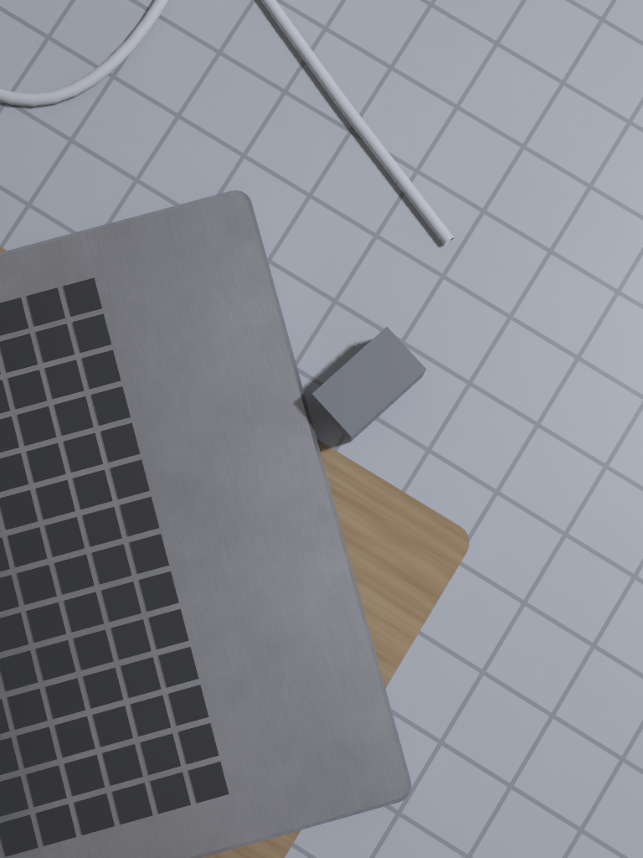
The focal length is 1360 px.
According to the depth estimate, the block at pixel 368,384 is 663 mm from the camera.
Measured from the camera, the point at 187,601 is 666 mm away.
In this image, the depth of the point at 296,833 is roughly 665 mm.
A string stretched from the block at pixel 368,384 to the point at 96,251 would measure 154 mm.
